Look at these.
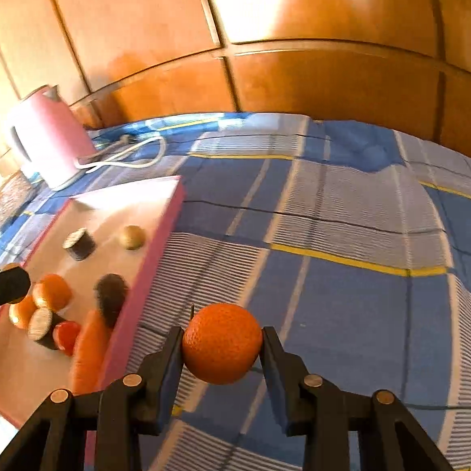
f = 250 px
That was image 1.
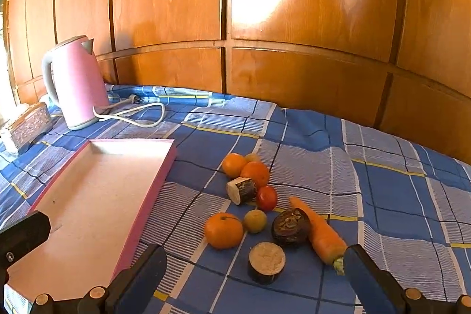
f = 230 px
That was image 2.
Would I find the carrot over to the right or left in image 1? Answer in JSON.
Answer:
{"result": "left"}
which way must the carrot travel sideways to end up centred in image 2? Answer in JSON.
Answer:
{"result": "left"}
